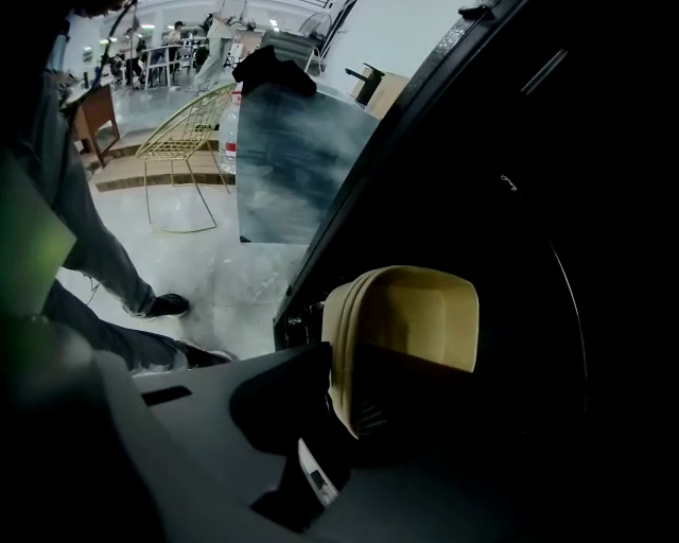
Distance of the container at (408, 313) from the lens? In meters, please. Just the number. Answer: 0.141
Distance of the point at (213, 193) from the lens? In meters, please. Just the number. Answer: 0.893
Distance of the point at (305, 132) from the lens? In meters, please. Just the number. Answer: 0.426
Distance of the point at (265, 165) from the lens? In meters, please. Just the number. Answer: 0.504
